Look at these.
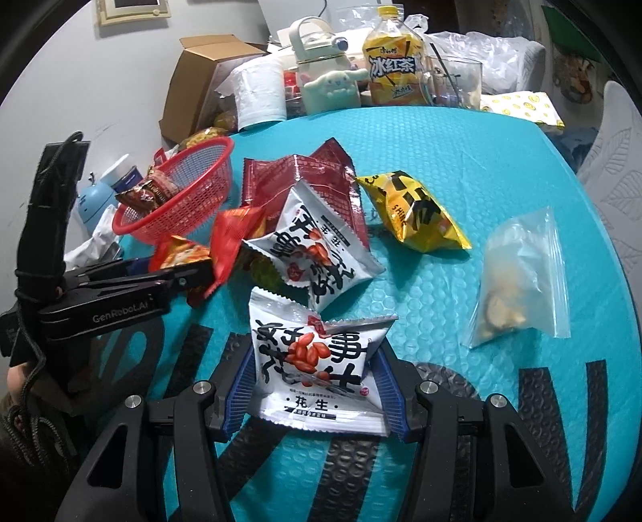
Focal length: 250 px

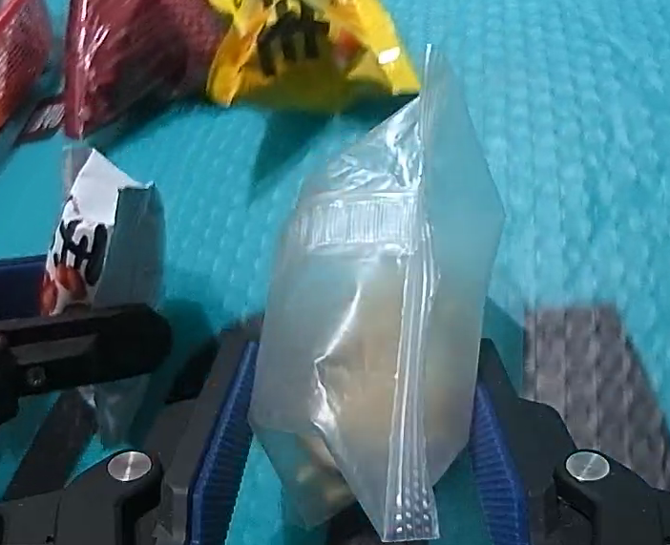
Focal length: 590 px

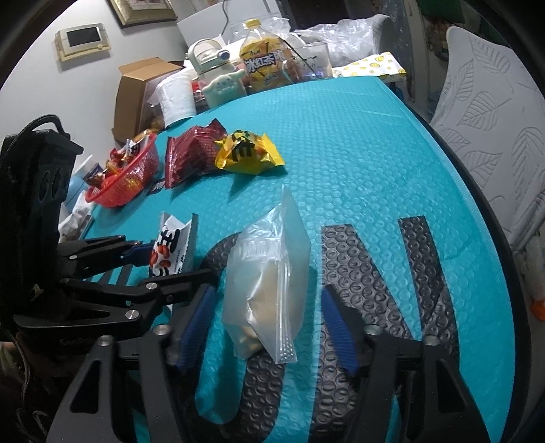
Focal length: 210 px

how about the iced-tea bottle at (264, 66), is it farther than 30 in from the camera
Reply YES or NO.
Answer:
NO
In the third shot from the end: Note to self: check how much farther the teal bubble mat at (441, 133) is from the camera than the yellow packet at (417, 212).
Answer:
3.9 in
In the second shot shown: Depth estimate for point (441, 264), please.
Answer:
3.8 in
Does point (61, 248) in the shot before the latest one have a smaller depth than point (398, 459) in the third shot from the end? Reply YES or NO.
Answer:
NO
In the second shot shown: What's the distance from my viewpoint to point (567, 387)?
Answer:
5.2 in
